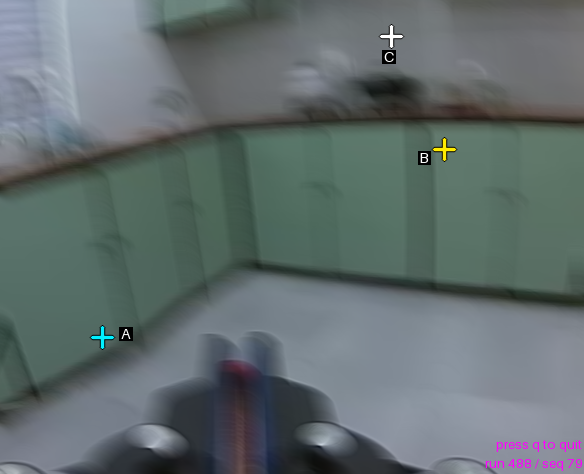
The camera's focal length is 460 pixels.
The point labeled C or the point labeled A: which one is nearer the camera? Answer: The point labeled A
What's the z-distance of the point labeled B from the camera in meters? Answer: About 1.78 m
